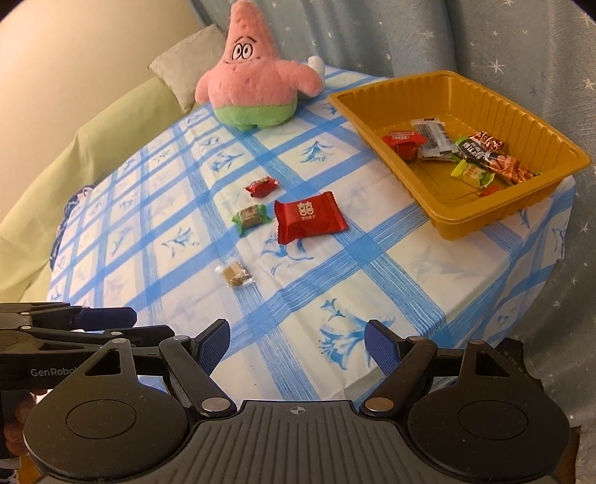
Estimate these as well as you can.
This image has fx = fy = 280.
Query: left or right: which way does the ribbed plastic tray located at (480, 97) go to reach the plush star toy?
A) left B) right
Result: A
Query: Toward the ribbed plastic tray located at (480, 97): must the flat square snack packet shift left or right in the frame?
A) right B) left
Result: A
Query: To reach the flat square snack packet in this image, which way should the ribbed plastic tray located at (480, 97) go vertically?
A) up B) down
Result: B
